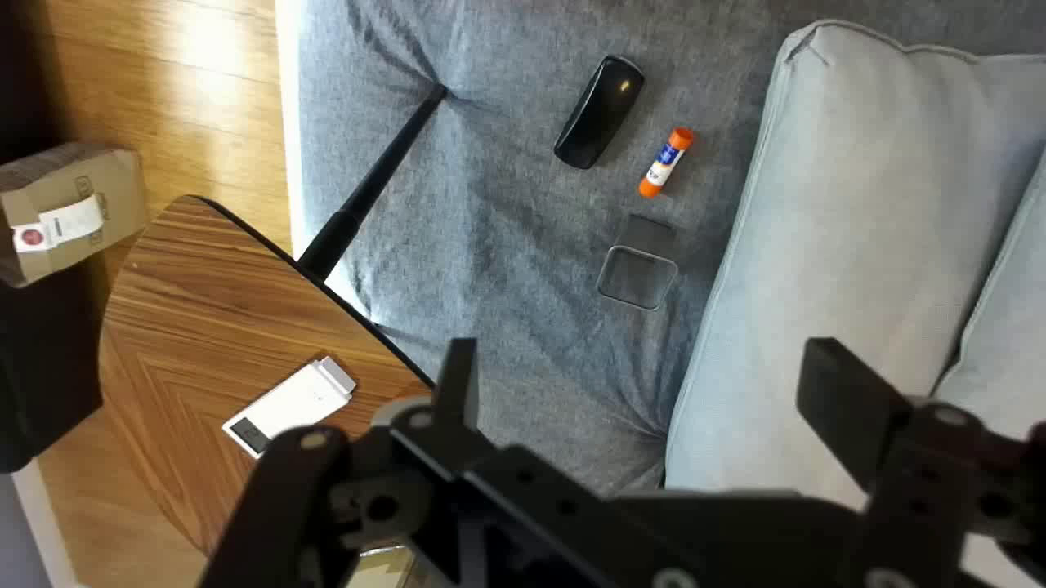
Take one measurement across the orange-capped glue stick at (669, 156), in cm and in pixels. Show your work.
Actual size ≈ 10.5 cm
Edge pixels: (645, 196), (687, 128)
Size in the image = √((687 − 645)² + (196 − 128)²) = 80 px
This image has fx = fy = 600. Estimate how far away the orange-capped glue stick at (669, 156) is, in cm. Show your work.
Distance = focal length × actual size / size in the image = 600 × 10.5 / 80 = 78.8 cm
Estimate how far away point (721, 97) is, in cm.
78.4
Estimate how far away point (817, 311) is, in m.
0.699
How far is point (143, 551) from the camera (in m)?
2.179
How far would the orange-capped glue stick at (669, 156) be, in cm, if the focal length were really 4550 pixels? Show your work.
Distance = focal length × actual size / size in the image = 4550 × 10.5 / 80 = 597.2 cm
